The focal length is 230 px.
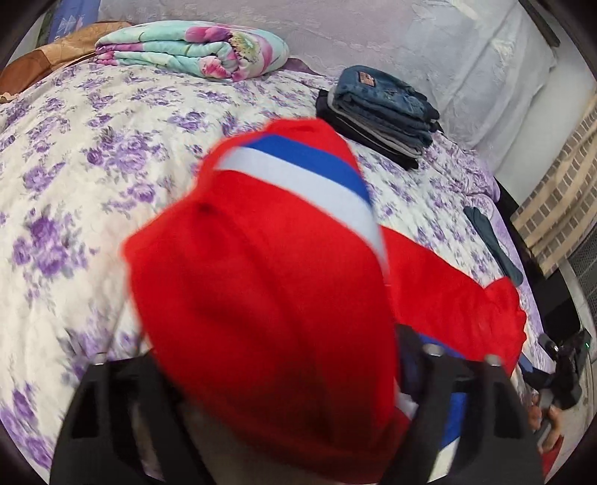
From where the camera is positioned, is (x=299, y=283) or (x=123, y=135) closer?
(x=299, y=283)

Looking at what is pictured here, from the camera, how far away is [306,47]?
0.565m

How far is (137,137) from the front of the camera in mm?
145

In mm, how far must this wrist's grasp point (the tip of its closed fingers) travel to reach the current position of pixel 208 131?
187

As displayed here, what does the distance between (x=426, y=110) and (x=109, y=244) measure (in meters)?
0.533

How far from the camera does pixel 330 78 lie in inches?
24.49

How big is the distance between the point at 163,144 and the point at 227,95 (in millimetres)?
183

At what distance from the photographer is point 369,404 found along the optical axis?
59 mm

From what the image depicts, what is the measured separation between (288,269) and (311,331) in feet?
0.059

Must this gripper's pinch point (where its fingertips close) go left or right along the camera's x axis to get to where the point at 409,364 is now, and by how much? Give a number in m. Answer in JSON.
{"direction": "right", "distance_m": 0.041}

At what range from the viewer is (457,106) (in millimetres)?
581

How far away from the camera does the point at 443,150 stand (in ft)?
2.173

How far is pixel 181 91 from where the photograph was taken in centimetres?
23.8

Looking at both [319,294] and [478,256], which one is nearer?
[319,294]

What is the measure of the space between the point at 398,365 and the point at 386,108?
44.6cm

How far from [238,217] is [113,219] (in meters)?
0.092

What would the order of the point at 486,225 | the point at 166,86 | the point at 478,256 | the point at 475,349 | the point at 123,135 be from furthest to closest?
the point at 486,225
the point at 478,256
the point at 166,86
the point at 475,349
the point at 123,135

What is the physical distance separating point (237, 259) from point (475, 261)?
43.9 centimetres

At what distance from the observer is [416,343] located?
0.243 ft

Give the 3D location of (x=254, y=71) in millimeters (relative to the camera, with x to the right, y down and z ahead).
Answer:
(-85, -354, 365)

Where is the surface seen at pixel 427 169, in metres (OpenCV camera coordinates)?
(0.364, -0.208, 0.538)

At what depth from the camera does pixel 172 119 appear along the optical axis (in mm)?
185

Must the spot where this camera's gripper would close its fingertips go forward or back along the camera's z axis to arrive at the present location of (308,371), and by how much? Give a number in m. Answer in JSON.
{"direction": "back", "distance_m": 0.073}

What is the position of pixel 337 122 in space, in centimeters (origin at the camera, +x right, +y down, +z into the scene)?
(8.0, -24.0, 40.0)

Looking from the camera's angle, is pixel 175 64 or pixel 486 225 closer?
pixel 175 64

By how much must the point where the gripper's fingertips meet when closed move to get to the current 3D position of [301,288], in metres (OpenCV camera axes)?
(0.002, -0.023, -0.070)

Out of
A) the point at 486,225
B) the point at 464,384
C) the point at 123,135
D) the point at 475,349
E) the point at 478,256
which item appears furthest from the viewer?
the point at 486,225
